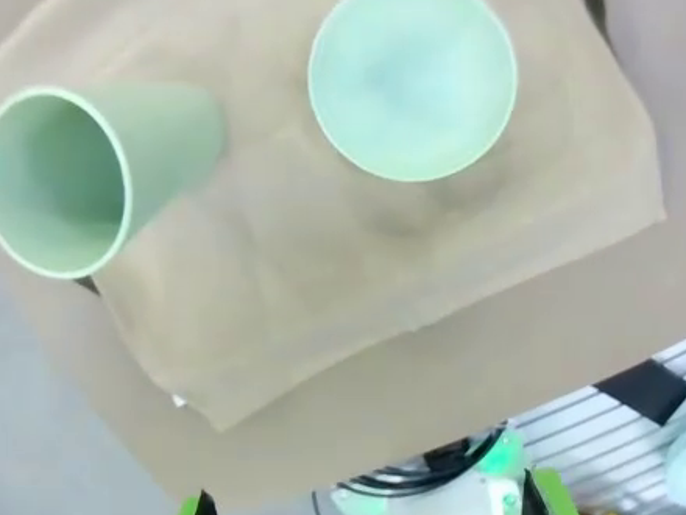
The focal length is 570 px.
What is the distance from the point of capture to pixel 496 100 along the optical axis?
30.3cm

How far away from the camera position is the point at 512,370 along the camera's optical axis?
419mm

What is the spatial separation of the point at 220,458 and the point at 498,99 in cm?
38.2

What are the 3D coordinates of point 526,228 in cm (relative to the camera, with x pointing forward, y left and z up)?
(37.8, -12.6, 2.1)

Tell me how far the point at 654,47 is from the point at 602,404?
0.410 meters

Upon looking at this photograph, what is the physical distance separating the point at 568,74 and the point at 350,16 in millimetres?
140

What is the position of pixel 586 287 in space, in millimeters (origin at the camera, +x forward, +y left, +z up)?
(387, -178, -20)

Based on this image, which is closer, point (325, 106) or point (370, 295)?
point (325, 106)

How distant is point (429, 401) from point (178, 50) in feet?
1.055

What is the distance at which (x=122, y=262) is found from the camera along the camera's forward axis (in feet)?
1.336

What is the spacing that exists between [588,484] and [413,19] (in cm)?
59.0

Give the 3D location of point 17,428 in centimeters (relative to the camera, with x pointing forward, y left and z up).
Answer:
(175.9, 118.6, -60.6)

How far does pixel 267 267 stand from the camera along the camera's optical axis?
0.395 m

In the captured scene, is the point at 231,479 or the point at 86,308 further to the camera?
the point at 231,479

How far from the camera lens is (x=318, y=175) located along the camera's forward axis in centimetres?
37.3

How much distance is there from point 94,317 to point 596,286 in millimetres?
401

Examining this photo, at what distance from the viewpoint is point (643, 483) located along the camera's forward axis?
2.014ft

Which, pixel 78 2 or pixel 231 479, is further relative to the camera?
pixel 231 479

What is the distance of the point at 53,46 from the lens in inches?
13.85

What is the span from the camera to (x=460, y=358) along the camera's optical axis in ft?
1.377

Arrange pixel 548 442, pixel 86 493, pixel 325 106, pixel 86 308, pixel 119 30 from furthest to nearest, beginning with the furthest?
1. pixel 86 493
2. pixel 548 442
3. pixel 86 308
4. pixel 119 30
5. pixel 325 106

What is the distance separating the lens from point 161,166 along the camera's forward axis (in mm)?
252

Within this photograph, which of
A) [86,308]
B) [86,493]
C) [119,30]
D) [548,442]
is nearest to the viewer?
[119,30]
